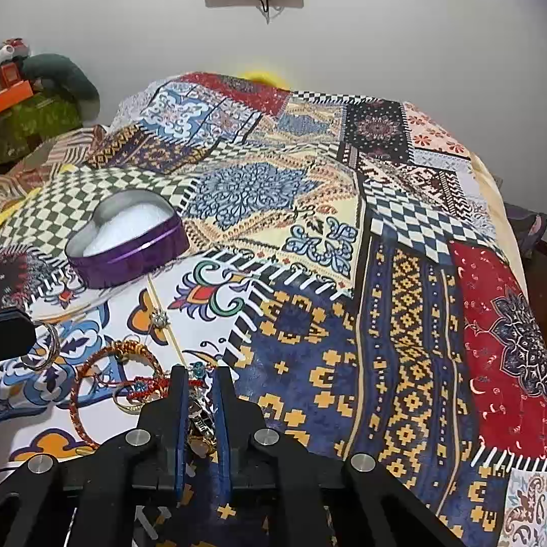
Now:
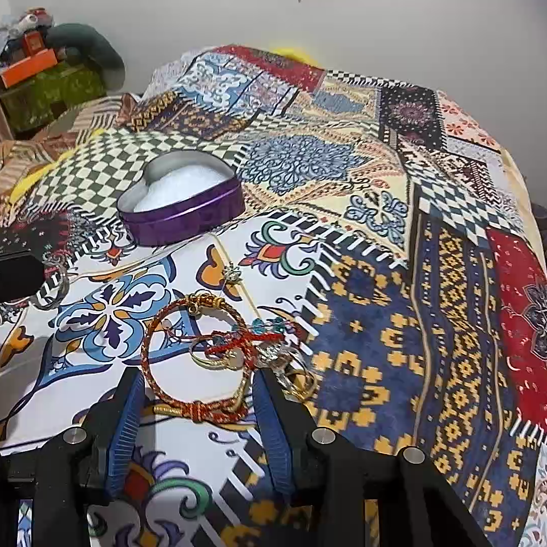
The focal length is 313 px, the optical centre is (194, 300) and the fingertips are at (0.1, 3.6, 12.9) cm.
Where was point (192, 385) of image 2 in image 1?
[113, 428]
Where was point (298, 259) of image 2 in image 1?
[227, 299]
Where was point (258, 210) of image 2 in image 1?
[199, 248]
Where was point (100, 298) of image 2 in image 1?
[43, 343]
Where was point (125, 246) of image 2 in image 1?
[76, 288]
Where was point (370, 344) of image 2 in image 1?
[297, 385]
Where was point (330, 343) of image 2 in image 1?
[251, 386]
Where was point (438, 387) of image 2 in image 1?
[374, 427]
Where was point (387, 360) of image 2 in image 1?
[313, 402]
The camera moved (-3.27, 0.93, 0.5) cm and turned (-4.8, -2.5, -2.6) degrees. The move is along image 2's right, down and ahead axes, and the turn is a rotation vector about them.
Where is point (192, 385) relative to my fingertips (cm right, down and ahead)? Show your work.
In image 1: (113, 428)
Lens distortion: too large to triangulate
Estimated depth ≈ 13.1 cm
Right of the camera = (x - centre x) × depth / focal length = (192 - 194) × 13.1 / 313 = -0.1 cm
Down from the camera = (y - centre y) × depth / focal length = (385 - 300) × 13.1 / 313 = 3.6 cm
From the fingertips = (right, down, depth) - fingertips = (-0.1, 3.6, 13.1) - (0.1, 3.6, 12.9) = (-0.2, 0.0, 0.2) cm
Between the fingers? yes
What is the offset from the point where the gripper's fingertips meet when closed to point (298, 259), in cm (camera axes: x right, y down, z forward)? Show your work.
In image 1: (227, 299)
Lens distortion: too large to triangulate
Estimated depth ≈ 17.2 cm
Right of the camera ≈ 6.0 cm
Down from the camera ≈ -2.4 cm
From the fingertips = (right, down, depth) - fingertips = (6.0, -2.4, 17.2) - (0.1, 3.6, 12.9) = (5.9, -6.0, 4.3) cm
Between the fingers? no
